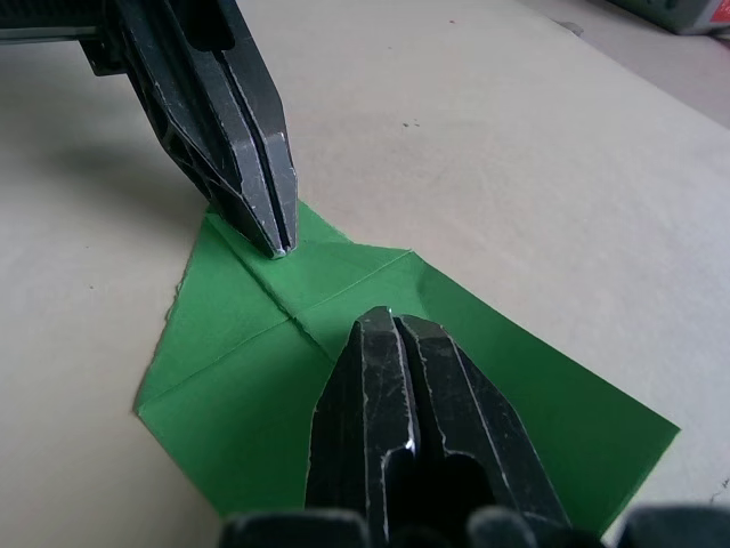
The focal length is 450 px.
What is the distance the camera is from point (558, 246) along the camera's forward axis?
0.463ft

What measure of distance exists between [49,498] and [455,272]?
10.2 cm

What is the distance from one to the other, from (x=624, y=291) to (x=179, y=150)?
0.13m

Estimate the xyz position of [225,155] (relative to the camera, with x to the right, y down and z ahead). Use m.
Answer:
(-0.033, -0.027, 0.105)

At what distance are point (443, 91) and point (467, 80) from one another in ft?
0.07

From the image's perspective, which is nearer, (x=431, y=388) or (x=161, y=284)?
(x=431, y=388)

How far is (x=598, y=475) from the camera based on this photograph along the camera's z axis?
0.254 ft

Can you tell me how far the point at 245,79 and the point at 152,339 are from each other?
0.216 feet

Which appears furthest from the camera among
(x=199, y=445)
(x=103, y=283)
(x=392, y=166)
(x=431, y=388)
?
(x=392, y=166)

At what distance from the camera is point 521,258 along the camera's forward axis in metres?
0.14

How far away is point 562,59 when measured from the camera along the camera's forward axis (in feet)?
0.80

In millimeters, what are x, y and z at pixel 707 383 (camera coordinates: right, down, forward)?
(88, 28, 114)

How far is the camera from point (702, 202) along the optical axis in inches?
6.80

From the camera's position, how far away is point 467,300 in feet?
0.38

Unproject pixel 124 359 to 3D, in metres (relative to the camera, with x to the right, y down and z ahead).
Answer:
(-0.052, 0.019, 0.096)

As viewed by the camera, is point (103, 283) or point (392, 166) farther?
point (392, 166)

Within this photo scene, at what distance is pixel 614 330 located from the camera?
0.396 ft

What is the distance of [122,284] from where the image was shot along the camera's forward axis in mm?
108

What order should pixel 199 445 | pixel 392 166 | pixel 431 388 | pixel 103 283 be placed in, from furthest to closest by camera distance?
pixel 392 166, pixel 103 283, pixel 199 445, pixel 431 388

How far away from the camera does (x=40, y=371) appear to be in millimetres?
91

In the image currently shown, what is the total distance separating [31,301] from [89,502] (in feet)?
0.16

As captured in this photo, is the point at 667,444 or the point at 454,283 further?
the point at 454,283
